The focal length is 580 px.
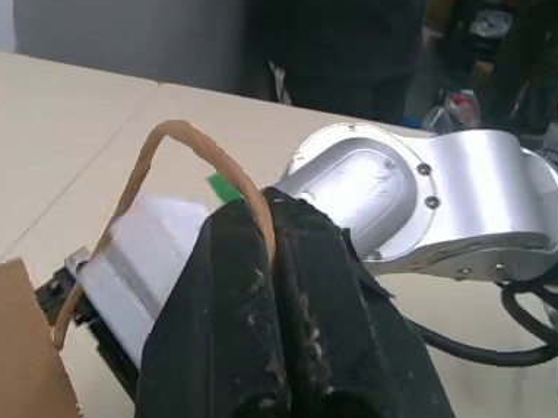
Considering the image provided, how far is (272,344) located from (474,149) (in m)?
0.20

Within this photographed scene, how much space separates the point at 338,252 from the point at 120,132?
1.730 feet

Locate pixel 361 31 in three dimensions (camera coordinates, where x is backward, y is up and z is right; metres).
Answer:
(-0.963, 0.296, 0.136)

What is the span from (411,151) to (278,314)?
17.3 centimetres

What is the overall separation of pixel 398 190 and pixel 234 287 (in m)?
0.16

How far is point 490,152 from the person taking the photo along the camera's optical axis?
23.9cm

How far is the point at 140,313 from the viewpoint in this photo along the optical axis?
12.1cm

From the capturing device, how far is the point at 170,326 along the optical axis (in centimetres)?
7.0

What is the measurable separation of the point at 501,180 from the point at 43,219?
0.33m

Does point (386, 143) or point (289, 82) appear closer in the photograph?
point (386, 143)

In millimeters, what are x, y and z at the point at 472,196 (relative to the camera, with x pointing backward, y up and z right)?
(-231, 5, 74)

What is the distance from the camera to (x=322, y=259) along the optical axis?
0.07m

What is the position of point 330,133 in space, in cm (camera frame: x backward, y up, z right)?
(-23.4, 3.0, 2.0)

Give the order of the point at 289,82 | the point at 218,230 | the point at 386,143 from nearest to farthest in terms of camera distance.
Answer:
the point at 218,230 < the point at 386,143 < the point at 289,82

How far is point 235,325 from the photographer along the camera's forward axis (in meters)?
0.06

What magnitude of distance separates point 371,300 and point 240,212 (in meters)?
0.02

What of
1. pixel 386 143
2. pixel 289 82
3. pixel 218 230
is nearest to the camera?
pixel 218 230

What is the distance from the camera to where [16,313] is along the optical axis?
3.88 inches

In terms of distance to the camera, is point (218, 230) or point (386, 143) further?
point (386, 143)

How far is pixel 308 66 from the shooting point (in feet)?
3.27

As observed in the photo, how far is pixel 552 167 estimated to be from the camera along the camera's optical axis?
255 millimetres

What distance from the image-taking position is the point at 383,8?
0.95 m
